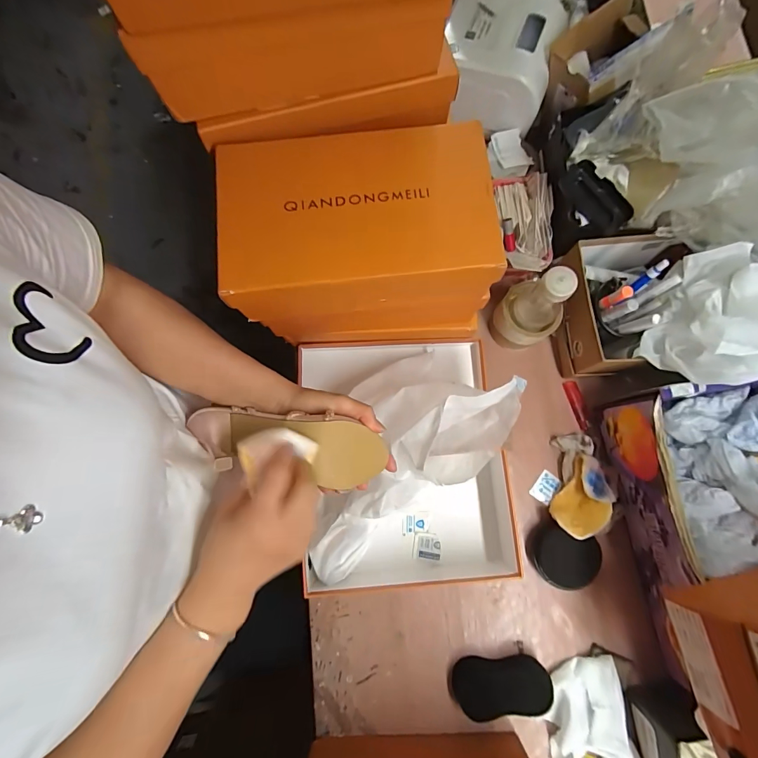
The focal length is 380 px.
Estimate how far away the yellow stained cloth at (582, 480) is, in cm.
55.9
